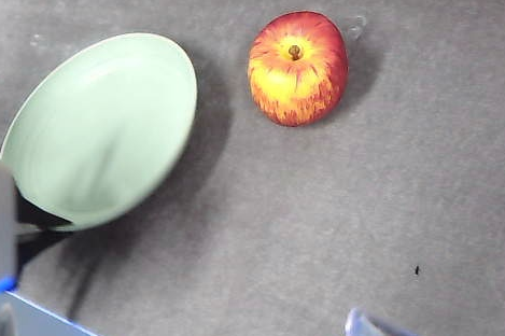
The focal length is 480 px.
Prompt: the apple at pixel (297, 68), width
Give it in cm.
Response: about 6.6 cm

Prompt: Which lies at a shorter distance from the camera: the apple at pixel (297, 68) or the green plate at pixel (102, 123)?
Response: the apple

